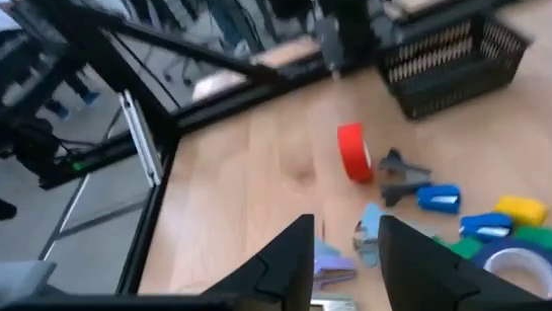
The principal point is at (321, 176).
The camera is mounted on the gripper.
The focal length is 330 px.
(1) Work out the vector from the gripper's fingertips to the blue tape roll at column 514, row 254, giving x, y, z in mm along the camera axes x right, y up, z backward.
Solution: (132, -40, -131)
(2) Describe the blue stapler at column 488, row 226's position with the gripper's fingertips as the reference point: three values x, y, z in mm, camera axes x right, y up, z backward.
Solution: (127, -23, -157)
